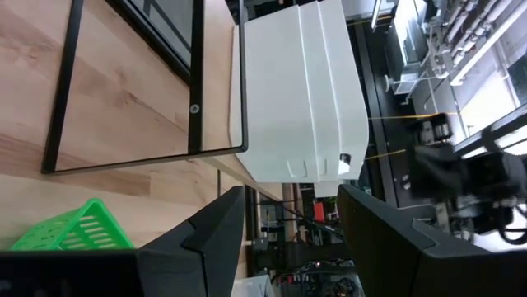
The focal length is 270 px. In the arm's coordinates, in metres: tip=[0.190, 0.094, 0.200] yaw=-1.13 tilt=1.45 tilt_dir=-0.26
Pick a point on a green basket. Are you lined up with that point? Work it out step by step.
Green basket: at (85, 229)
Going straight down, the gripper lands: left of the picture
Offset right in the picture ≈ 0.089 m
Offset up in the picture ≈ 0.015 m
Picture right, in the arm's axes = (cos(yaw), sin(yaw)) = (cos(-1.13), sin(-1.13)) = (0.427, -0.904)
Picture up, in the arm's axes = (-sin(yaw), cos(yaw)) = (0.904, 0.427)
Move = offset right × picture right + offset up × picture up = 0.089 × (0.427, -0.904) + 0.015 × (0.904, 0.427) = (0.052, -0.074) m
Target = tip + move = (0.190, 0.094) + (0.052, -0.074) = (0.242, 0.020) m
Distance to move = √(0.052² + (-0.074)²) = 0.090 m
Lined up (within 0.02 m)? 0.090 ≥ 0.02, so no
